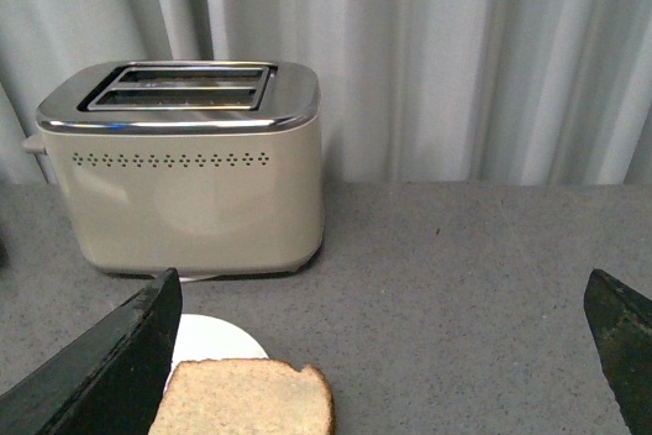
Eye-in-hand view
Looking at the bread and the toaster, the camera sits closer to the bread.
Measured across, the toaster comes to 24 cm.
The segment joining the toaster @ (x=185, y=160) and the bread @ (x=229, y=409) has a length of 20 cm.
